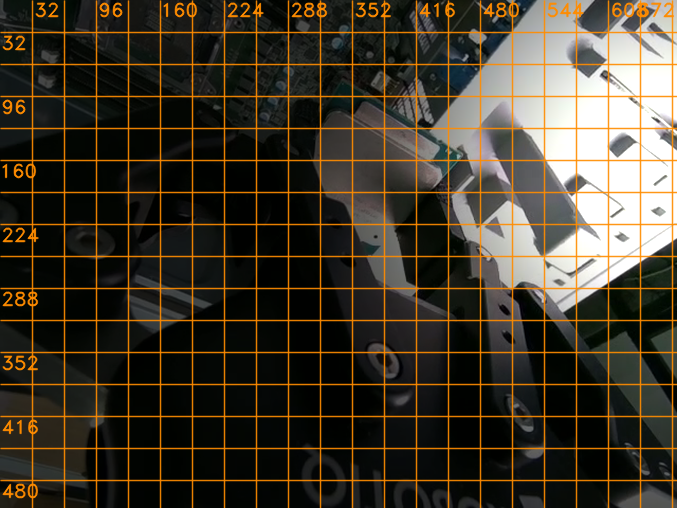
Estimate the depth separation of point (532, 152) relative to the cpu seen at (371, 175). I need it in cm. 18.7 cm.
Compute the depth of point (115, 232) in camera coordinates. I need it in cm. 6.8 cm.
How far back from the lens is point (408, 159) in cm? 14.5 cm.
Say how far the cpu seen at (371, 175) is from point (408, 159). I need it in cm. 1.4 cm.
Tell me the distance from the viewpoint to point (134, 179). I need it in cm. 8.2 cm.
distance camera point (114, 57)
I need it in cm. 31.2 cm.
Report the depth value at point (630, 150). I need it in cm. 35.7 cm.
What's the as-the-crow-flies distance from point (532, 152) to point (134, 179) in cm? 32.6 cm.
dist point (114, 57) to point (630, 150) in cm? 42.7 cm.
